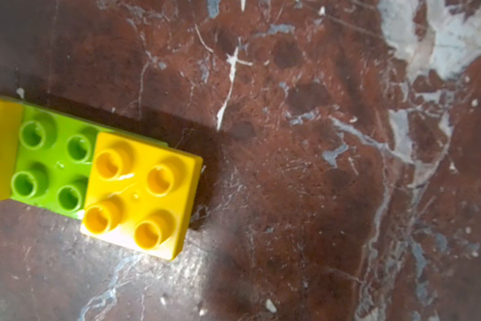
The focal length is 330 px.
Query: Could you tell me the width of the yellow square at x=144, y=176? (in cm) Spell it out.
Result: three centimetres
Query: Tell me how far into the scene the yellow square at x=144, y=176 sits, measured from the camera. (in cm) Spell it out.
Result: ten centimetres
